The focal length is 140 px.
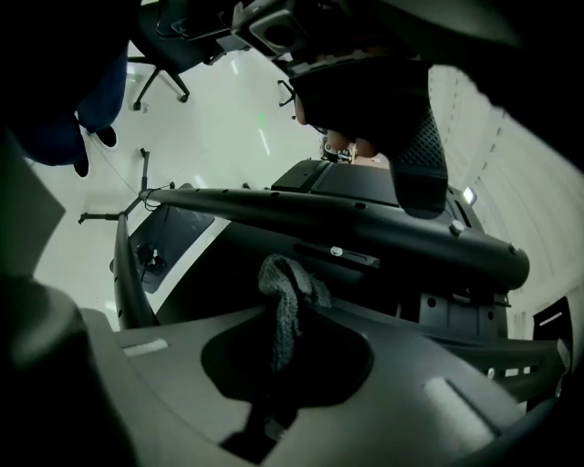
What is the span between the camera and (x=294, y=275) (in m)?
0.101

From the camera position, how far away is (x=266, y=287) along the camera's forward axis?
97 mm

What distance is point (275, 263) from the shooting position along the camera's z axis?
0.348ft

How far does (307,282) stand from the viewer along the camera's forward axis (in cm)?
10.1

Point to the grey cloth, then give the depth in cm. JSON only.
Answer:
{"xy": [284, 295], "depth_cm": 9.1}
